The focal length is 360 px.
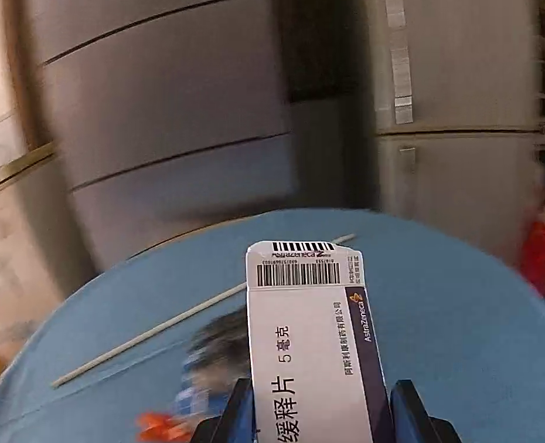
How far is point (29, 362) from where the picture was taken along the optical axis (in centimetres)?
49.4

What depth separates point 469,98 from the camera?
829mm

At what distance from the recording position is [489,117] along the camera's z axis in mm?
850

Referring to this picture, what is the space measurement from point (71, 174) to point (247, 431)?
0.925m

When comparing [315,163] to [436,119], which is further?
[315,163]

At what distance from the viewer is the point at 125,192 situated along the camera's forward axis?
2.840 ft

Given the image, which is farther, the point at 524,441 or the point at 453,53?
the point at 453,53

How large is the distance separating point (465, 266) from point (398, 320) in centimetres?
17.4

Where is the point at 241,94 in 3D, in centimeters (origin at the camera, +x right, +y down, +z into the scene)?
(-7.7, -29.5, 79.7)

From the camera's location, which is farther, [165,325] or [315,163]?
[315,163]

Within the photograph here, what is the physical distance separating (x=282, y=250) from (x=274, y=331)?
33mm

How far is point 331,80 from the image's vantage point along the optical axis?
4.872 feet

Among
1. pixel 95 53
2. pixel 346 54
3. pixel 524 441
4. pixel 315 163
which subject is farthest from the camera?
pixel 315 163

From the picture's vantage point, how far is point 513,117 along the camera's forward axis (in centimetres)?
85.2

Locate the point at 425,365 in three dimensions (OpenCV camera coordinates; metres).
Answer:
(0.170, 0.157, 0.351)

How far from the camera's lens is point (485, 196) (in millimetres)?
940

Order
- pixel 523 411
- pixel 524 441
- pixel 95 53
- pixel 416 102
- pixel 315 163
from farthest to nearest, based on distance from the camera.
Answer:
pixel 315 163
pixel 416 102
pixel 95 53
pixel 523 411
pixel 524 441

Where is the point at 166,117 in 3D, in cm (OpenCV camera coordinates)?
(-25.2, -25.2, 80.2)

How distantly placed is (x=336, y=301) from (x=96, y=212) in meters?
0.900

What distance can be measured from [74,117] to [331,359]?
89.9 centimetres

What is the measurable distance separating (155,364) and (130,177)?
0.549 metres

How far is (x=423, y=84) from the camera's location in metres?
0.816

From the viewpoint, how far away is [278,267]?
0.133 metres
